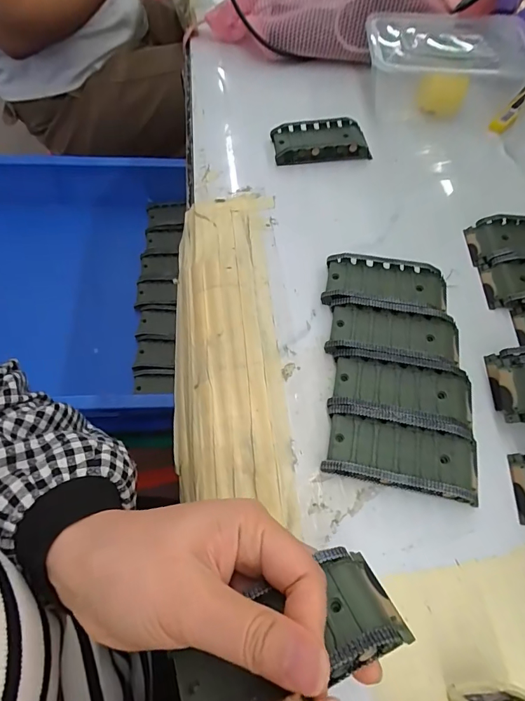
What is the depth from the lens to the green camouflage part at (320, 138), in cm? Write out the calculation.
Edge pixels: (272, 144), (364, 137)
Physical span parallel to the image plane ≈ 9.4 cm
Span in pixels = √((364 − 272)² + (144 − 137)²) = 92 px
Focal length ≈ 400 px
Distance = focal length × physical span / span in pixels = 400 × 9.4 / 92 = 40.9 cm
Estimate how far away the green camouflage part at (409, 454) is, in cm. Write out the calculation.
Edge pixels: (329, 439), (477, 474)
Physical span parallel to the image plane ≈ 9.7 cm
Span in pixels = √((477 − 329)² + (474 − 439)²) = 152 px
Distance = focal length × physical span / span in pixels = 400 × 9.7 / 152 = 25.5 cm
